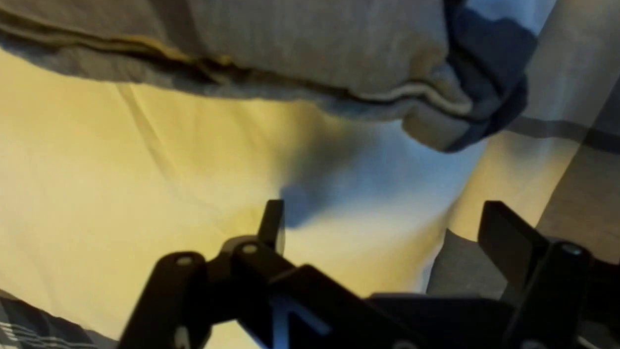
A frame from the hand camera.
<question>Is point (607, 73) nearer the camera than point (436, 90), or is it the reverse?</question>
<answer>Point (436, 90) is closest.</answer>
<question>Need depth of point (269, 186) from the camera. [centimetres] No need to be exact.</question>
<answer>Its depth is about 18 centimetres.</answer>
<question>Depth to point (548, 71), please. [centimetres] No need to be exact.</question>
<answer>Roughly 17 centimetres.</answer>
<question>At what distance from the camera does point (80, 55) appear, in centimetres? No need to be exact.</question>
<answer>Approximately 10 centimetres.</answer>
